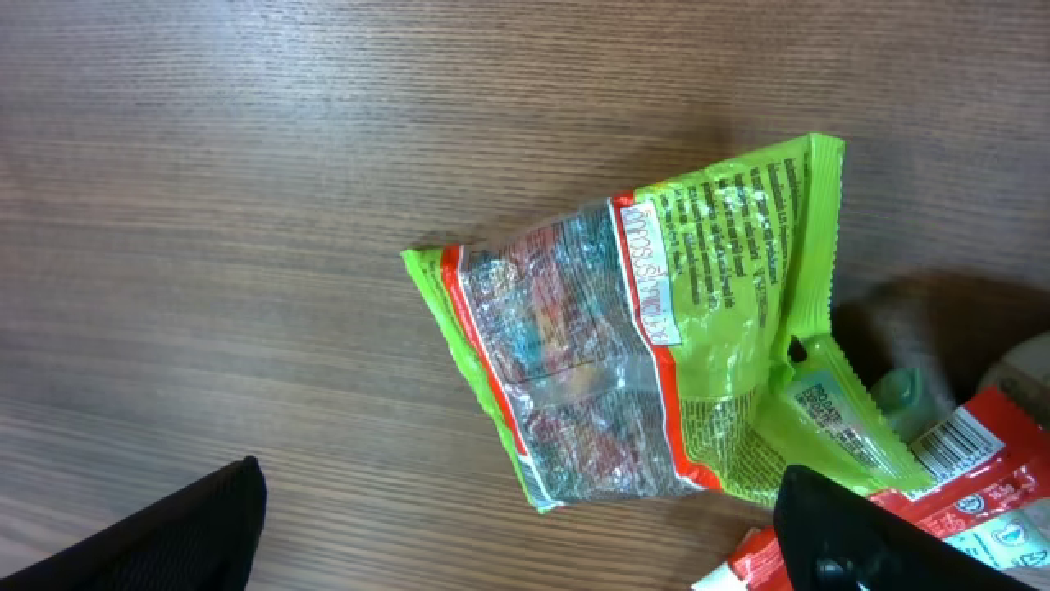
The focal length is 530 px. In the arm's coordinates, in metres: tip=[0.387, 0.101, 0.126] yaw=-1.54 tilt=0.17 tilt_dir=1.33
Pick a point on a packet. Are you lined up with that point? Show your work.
Packet: at (620, 319)
Going straight down, the gripper lands at: (569, 280)
Error right in the image ≈ 0.020 m
Error up in the image ≈ -0.011 m
Image right, in the arm's axes = (cos(yaw), sin(yaw)) = (cos(-1.54), sin(-1.54)) = (0.031, -1.000)
Image up, in the arm's axes = (-sin(yaw), cos(yaw)) = (1.000, 0.031)
Move = error right * image right + error up * image up = 0.020 * (0.031, -1.000) + (-0.011) * (1.000, 0.031) = (-0.010, -0.020) m
Goal = tip + move = (0.387, 0.101) + (-0.010, -0.020) = (0.377, 0.081) m
Length of the move = sqrt((-0.010)^2 + (-0.020)^2) = 0.022 m
Lined up (within 0.02 m)? 0.022 >= 0.02, so no
